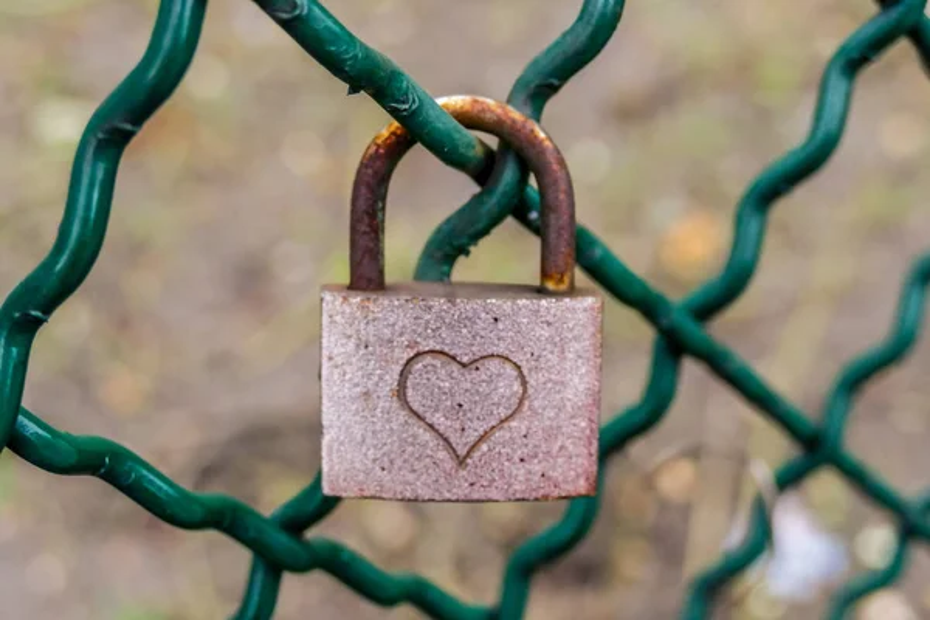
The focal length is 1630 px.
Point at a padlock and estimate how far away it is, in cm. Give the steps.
Location: (461, 355)
Opposite edges: (451, 498), (482, 98)
Size in the image = sqrt((482 - 451)^2 + (498 - 98)^2) = 401 px
Actual size: about 5.7 cm
Depth = focal length * actual size / size in the image = 1630 * 5.7 / 401 = 23.2 cm
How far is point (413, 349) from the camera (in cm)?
22.9
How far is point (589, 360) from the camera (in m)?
0.231
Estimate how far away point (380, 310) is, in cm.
22.7
